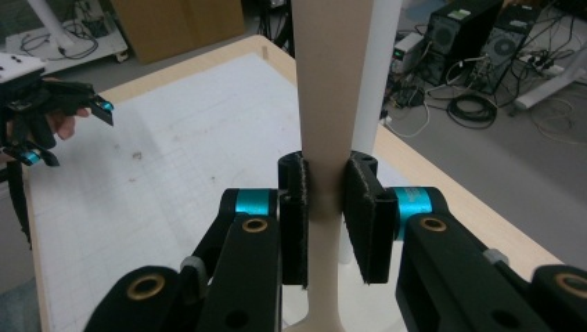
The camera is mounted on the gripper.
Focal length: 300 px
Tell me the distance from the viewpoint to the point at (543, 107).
149.7 cm.
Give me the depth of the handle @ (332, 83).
8.0 cm.
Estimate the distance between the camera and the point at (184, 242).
41.9 cm.
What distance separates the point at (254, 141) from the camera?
53.9 cm.
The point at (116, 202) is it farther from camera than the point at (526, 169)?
No.
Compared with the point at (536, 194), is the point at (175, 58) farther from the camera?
Yes.
